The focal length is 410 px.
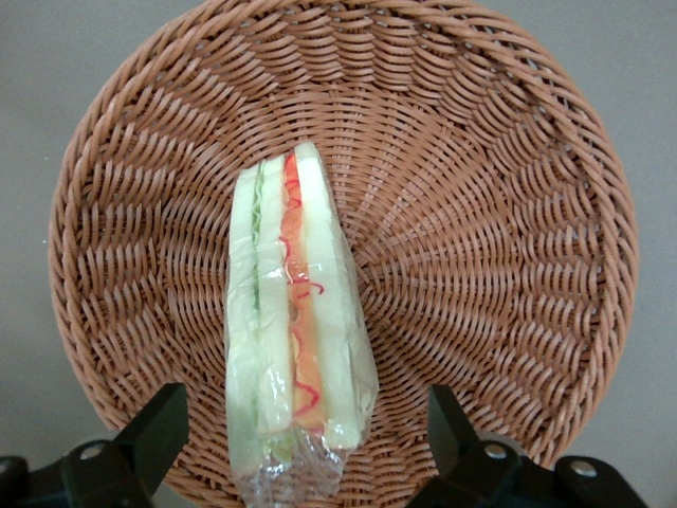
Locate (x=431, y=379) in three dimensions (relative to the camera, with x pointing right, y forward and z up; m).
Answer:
(0.055, 0.253, -0.074)

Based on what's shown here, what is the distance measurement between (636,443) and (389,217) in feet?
0.749

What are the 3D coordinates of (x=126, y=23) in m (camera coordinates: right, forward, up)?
(-0.126, 0.240, 0.139)

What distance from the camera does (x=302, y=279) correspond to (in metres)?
0.167

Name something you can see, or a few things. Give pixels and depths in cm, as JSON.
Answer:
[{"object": "round reddish-brown wicker basket", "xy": [508, 211], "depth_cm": 23.6}, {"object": "sandwich", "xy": [295, 339], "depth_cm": 15.3}]

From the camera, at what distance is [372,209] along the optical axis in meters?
0.235

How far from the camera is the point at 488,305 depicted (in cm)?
24.1

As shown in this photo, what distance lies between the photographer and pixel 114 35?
24.1 centimetres

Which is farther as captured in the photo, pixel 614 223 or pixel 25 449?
pixel 25 449

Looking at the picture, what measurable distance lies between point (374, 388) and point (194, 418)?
5.15 inches

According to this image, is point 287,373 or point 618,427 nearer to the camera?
point 287,373

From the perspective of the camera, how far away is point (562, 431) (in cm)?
21.0

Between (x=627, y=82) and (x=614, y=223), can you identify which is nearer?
(x=614, y=223)

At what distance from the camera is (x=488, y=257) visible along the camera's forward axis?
0.237 m

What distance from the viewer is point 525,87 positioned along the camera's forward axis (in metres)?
0.182

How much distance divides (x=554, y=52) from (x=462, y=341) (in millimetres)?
175

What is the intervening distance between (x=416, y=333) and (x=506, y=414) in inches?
2.61

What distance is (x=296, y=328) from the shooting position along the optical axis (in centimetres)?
15.5
